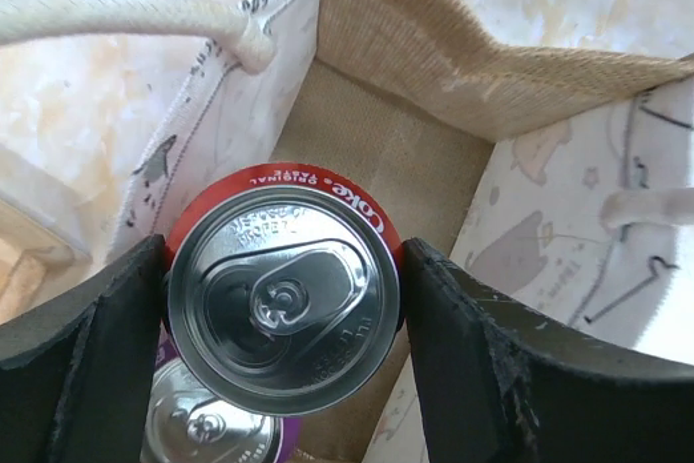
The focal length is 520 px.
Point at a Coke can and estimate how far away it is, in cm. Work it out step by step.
Position in the image: (283, 297)
Edge pixels: (283, 162), (283, 415)
Size in pixels = 415 − 162 = 253 px
Actual size ≈ 6.0 cm
Depth = focal length × actual size ÷ size in pixels = 520 × 6.0 ÷ 253 = 12.3 cm
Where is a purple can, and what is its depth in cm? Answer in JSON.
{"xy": [210, 450], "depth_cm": 18.3}
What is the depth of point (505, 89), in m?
0.19
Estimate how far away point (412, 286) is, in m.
0.13
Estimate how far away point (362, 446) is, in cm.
28.7
